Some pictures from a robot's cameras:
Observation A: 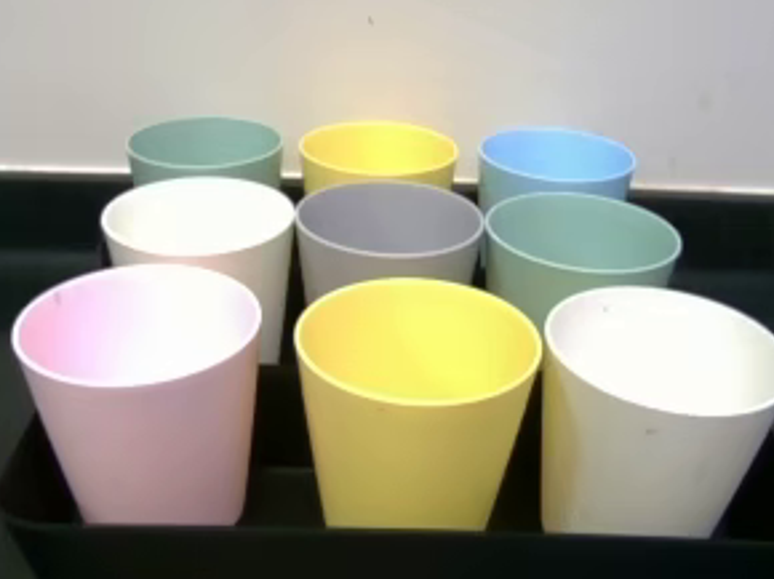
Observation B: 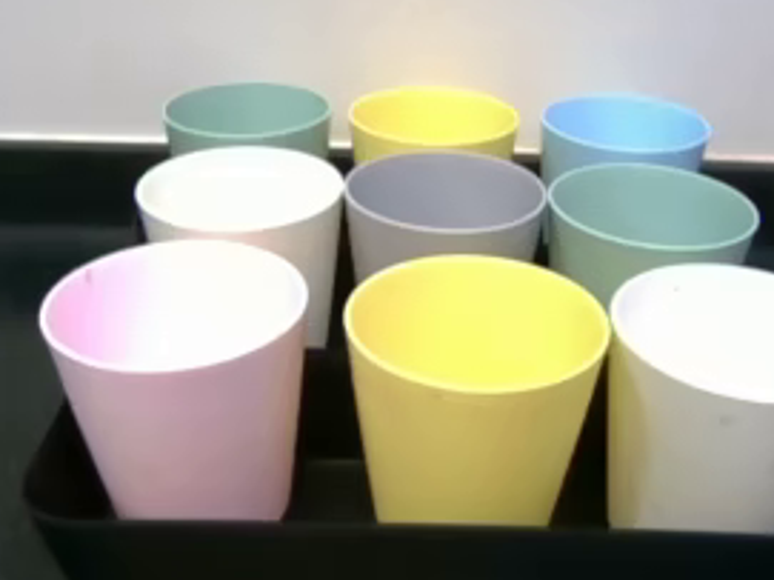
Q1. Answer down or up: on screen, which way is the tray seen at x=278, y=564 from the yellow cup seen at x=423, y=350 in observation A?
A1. down

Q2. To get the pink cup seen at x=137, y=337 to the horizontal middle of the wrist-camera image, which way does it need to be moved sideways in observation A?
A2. right

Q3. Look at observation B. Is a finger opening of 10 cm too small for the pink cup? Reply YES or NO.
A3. NO

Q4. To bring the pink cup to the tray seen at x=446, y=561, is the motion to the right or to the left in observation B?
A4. right

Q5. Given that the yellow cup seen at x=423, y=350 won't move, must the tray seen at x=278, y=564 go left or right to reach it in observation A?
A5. right

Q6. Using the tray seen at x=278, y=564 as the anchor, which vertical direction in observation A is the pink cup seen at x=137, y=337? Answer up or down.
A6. up

